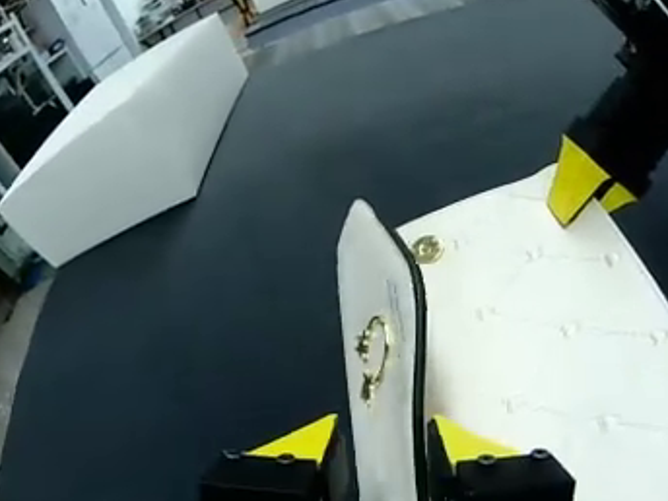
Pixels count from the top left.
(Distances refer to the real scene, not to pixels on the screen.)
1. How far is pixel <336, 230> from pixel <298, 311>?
3.2 inches.
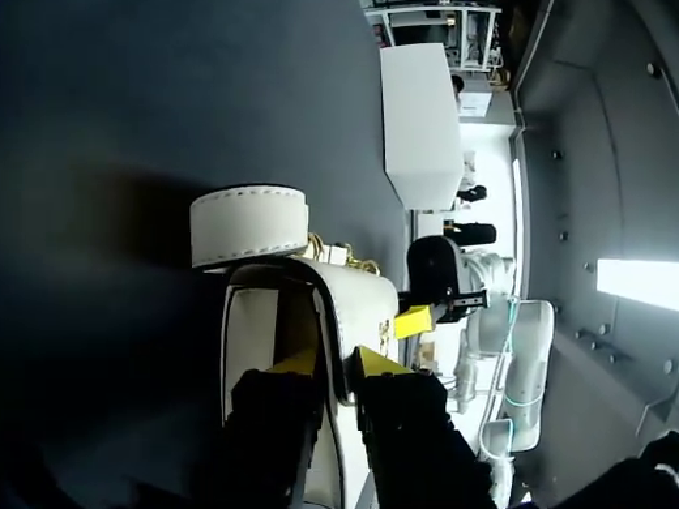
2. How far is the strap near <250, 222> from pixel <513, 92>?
218.7 inches.
